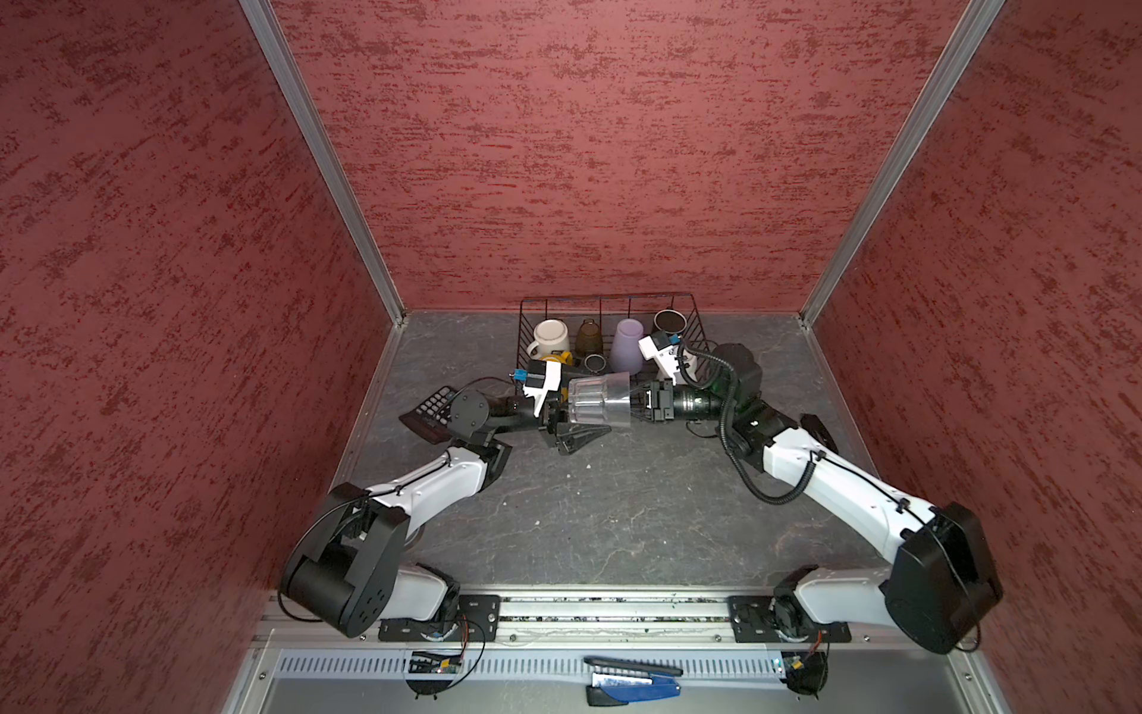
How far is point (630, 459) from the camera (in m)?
0.957
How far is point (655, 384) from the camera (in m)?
0.665
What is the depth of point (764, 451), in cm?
57.4
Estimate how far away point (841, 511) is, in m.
0.511
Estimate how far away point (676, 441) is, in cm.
99.1
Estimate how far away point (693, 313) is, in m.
1.100
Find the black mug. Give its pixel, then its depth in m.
(673, 321), 1.064 m
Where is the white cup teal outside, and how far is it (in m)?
(595, 362), 0.956 m
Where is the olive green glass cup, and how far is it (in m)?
(589, 337), 1.054 m
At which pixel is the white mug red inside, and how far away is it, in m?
(550, 336), 1.046 m
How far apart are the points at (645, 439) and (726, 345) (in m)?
0.431
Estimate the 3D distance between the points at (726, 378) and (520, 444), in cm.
53.8
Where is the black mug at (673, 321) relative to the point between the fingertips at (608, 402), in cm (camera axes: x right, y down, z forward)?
18.3, -15.6, 40.8
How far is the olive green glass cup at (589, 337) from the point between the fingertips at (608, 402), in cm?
41.5
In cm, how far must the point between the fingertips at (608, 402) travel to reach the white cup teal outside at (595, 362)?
30.5
